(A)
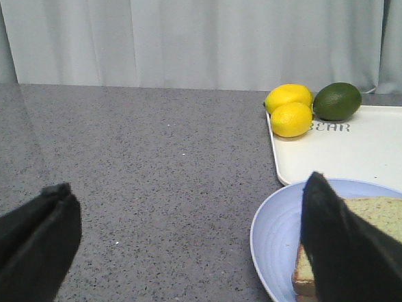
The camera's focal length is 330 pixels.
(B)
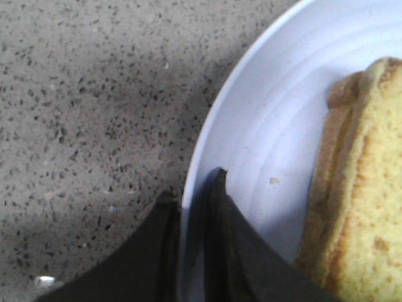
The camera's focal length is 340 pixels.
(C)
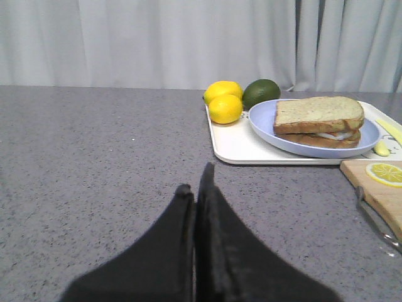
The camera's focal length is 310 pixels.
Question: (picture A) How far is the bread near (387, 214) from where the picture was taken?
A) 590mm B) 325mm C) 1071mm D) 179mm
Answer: B)

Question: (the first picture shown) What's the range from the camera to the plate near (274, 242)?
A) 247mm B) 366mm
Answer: B)

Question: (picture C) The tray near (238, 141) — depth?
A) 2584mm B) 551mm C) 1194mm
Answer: B)

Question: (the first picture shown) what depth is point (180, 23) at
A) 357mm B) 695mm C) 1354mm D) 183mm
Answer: B)

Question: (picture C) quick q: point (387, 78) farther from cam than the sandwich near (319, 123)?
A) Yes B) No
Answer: A)

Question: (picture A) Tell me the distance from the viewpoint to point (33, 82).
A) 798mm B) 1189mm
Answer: A)

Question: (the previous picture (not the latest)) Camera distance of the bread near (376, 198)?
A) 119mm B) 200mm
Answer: A)

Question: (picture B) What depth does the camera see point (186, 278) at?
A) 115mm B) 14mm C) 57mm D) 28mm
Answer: A)

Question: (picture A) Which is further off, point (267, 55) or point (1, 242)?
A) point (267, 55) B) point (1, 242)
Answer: A)

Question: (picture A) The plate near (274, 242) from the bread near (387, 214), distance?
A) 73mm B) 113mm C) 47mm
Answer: B)

